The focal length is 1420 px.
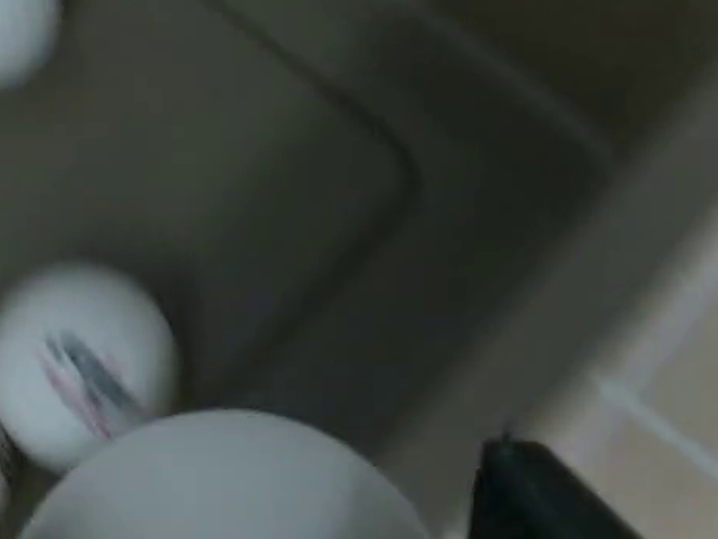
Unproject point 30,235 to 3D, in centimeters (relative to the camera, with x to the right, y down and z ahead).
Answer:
(-7.8, -0.8, 33.3)

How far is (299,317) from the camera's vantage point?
0.325 meters

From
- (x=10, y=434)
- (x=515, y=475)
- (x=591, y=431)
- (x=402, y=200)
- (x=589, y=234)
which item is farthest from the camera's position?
(x=402, y=200)

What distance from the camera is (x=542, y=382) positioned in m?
0.225

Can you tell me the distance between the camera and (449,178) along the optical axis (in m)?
0.339

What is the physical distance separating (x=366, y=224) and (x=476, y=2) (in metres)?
0.059

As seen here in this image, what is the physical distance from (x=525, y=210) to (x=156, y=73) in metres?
0.097

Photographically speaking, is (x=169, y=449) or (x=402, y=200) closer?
(x=169, y=449)

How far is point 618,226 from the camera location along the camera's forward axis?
0.235 metres

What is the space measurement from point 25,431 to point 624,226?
123 millimetres

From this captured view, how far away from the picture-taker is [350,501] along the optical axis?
0.376ft

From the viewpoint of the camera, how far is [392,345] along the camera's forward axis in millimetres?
323

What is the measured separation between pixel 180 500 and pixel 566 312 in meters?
0.126

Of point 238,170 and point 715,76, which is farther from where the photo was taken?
point 238,170

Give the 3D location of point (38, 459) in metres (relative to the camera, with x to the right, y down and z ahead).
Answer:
(-0.064, 0.038, 0.282)

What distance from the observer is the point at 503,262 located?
33.0 centimetres

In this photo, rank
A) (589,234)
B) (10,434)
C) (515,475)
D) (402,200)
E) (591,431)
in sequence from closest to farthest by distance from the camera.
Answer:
1. (515,475)
2. (589,234)
3. (10,434)
4. (591,431)
5. (402,200)

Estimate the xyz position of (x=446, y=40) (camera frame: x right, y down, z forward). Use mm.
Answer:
(21, -56, 352)

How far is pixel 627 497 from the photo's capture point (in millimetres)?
310

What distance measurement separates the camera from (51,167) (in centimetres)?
34.0

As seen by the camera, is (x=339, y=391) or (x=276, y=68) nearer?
(x=339, y=391)

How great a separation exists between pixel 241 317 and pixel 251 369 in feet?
0.042

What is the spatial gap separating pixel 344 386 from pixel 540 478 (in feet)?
0.687
